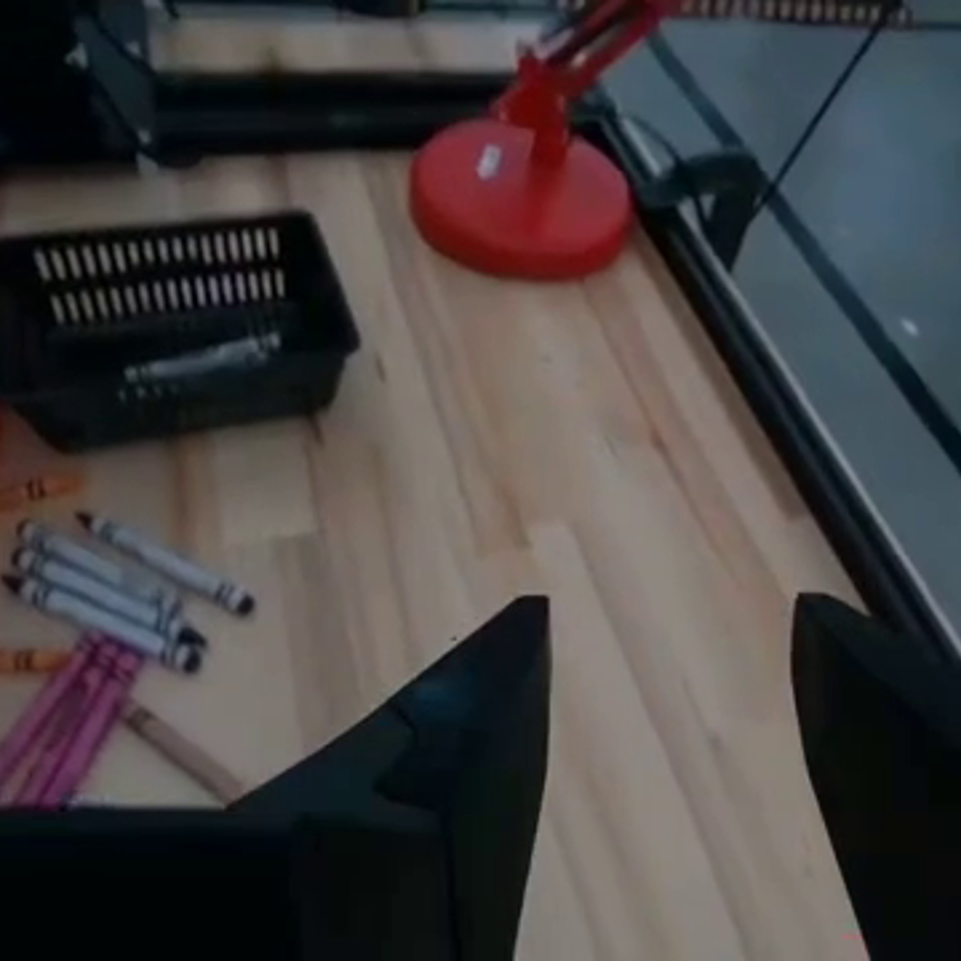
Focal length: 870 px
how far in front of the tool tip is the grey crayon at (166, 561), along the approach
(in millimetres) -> 242
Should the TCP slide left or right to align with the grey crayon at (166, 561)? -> left
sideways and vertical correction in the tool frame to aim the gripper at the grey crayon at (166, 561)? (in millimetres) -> left 197; down 108
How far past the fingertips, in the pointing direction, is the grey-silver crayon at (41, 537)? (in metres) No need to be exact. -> 0.24
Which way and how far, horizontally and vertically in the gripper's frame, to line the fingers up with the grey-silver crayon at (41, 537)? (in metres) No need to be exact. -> left 0.25; down 0.10
